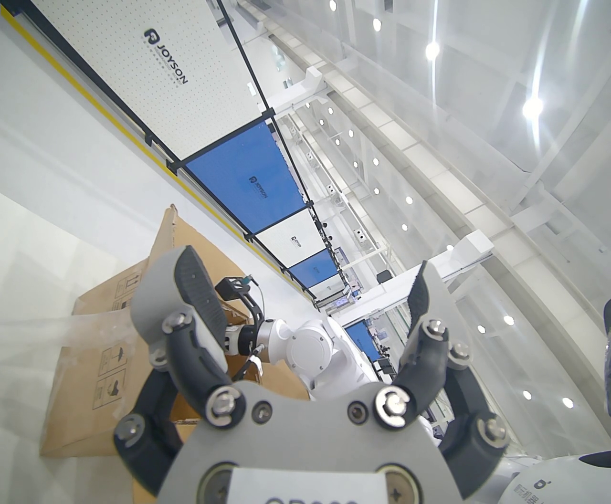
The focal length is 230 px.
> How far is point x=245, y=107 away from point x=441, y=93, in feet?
18.2
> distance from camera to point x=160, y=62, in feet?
5.2
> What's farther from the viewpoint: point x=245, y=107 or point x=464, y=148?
point x=464, y=148
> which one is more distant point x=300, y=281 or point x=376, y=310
point x=376, y=310
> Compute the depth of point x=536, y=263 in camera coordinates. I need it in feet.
15.6
